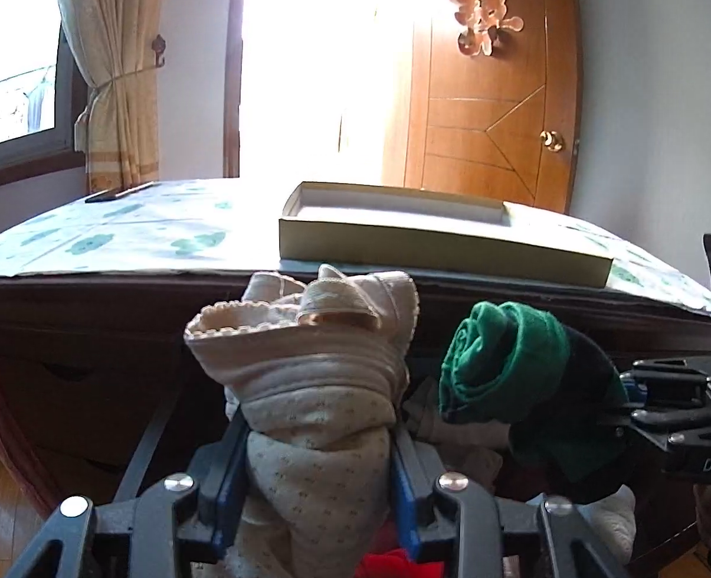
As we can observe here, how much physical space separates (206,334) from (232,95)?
1326 millimetres

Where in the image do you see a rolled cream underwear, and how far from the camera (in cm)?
(309,368), 9.6 cm

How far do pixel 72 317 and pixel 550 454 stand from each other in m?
0.343

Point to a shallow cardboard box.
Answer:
(445, 250)

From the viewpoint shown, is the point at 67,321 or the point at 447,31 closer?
the point at 67,321

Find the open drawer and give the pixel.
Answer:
(162, 422)

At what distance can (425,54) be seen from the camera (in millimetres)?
1314

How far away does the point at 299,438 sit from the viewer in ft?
0.296

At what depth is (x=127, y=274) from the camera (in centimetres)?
22.4

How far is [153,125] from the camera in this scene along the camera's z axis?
101.3 centimetres

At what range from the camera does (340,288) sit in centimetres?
10.5

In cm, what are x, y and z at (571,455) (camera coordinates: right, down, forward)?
(11.1, 7.8, 14.2)

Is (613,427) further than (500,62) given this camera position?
No

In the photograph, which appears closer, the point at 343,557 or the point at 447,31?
the point at 343,557

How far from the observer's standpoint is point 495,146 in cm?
115.8

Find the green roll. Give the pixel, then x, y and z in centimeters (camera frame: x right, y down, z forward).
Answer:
(497, 356), at (6.5, 2.9, 15.2)

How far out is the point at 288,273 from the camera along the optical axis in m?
0.242

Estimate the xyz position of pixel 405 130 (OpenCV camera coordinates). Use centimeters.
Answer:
(23.8, -72.4, 152.8)

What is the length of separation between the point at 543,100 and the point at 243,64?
1.067 m

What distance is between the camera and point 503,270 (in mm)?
282

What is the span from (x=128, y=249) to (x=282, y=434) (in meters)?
0.262
